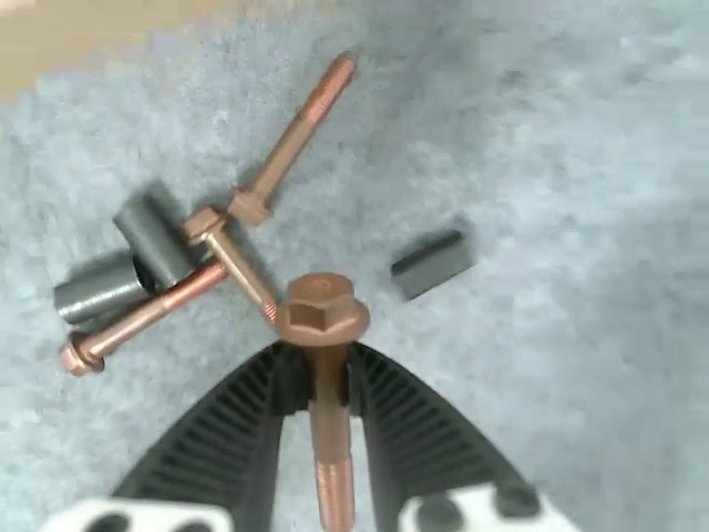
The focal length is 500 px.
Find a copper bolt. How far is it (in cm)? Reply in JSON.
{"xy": [247, 207], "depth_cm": 19.6}
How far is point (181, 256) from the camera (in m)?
0.197
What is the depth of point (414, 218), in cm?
22.3
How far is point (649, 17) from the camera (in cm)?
21.4
